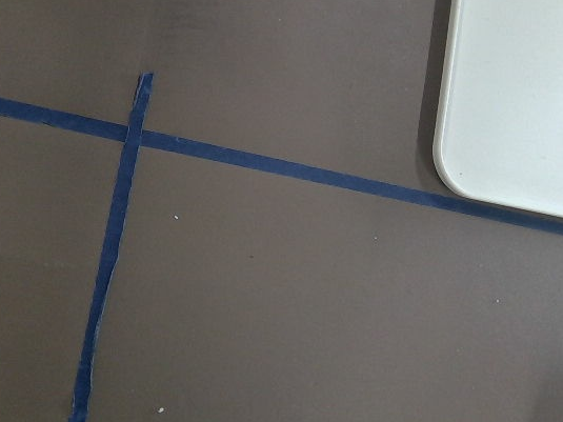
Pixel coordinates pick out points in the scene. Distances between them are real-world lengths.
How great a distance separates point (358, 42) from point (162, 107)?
142mm

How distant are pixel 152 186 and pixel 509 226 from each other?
0.866 feet

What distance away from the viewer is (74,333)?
278 mm

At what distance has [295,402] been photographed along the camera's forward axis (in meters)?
0.320

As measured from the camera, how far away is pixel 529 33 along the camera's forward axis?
1.243 feet

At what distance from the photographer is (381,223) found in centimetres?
34.0

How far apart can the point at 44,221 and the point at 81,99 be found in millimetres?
73

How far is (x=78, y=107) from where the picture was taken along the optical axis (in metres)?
0.280

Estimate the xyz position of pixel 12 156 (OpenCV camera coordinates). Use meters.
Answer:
(-0.150, -0.030, 0.269)

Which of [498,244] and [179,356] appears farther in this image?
[498,244]

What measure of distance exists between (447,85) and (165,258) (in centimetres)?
22.8

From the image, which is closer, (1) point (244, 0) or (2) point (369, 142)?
(1) point (244, 0)

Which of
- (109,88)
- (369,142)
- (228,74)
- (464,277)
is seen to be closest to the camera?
(109,88)

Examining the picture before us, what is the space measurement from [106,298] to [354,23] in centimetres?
24.0

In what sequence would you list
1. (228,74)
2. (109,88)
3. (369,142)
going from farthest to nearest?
(369,142) → (228,74) → (109,88)

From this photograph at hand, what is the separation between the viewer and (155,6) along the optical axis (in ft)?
0.963

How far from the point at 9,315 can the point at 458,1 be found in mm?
360

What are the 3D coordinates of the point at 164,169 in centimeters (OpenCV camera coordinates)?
(-7.1, -2.5, 29.5)

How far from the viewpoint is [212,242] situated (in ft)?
0.996

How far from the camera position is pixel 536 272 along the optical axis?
381mm

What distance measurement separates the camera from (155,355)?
0.292 metres

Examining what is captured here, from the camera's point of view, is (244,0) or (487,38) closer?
(244,0)

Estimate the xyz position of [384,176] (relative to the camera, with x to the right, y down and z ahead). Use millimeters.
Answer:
(72, -24, 341)
